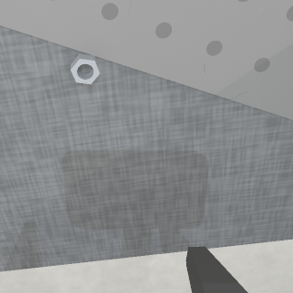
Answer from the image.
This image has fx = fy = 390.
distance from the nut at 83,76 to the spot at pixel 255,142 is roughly one hundred ten millimetres
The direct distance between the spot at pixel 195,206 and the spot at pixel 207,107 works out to seventy-six millimetres.
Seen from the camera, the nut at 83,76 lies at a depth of one hundred ninety-six millimetres.
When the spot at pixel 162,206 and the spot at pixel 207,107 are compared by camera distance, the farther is the spot at pixel 162,206.
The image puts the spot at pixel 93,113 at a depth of two hundred thirteen millimetres.
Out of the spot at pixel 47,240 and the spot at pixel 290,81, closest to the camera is the spot at pixel 290,81.
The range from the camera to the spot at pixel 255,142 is two hundred forty millimetres.
